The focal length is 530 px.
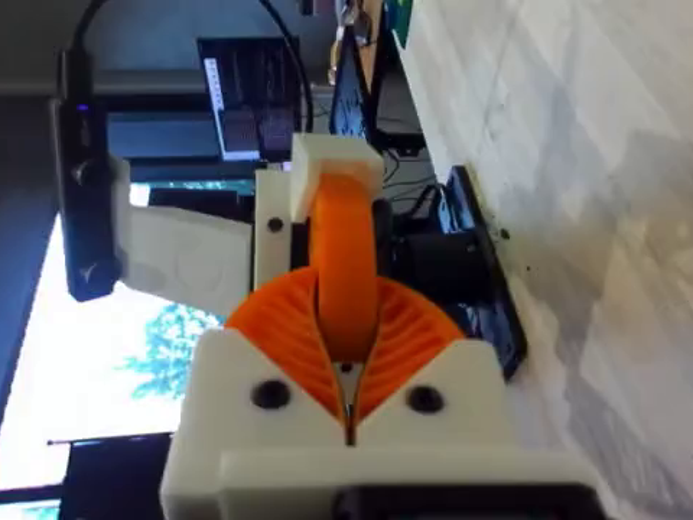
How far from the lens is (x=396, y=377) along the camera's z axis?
127 mm

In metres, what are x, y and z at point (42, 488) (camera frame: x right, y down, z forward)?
(-1.243, 0.937, 2.145)

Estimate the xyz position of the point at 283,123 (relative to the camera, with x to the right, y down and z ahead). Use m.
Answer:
(-0.279, -0.605, 2.323)

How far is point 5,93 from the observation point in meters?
3.357

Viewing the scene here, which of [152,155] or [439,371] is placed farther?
[152,155]

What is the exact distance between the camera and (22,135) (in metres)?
3.235

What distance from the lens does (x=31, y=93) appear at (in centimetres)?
339.0

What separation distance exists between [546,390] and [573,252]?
103 millimetres

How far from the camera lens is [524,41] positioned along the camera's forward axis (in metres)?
0.375

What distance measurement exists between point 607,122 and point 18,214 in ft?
10.753

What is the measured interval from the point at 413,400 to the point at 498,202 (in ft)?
1.123

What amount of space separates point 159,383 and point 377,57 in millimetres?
2009

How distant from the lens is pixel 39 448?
2247 millimetres

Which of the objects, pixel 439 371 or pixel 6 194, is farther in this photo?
pixel 6 194

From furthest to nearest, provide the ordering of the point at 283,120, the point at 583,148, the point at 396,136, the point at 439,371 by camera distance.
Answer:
the point at 283,120
the point at 396,136
the point at 583,148
the point at 439,371

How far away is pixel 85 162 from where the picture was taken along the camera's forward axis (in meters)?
0.311

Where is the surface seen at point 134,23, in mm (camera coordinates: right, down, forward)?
(-1297, -1450, 3190)

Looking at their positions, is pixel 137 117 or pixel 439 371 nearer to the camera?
pixel 439 371

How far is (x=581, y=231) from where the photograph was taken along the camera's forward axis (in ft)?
1.034

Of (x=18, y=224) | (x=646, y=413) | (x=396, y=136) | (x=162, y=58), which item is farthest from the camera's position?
(x=162, y=58)

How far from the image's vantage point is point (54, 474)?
2196mm

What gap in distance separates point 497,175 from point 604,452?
0.223 meters

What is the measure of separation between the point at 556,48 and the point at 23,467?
258.3 centimetres
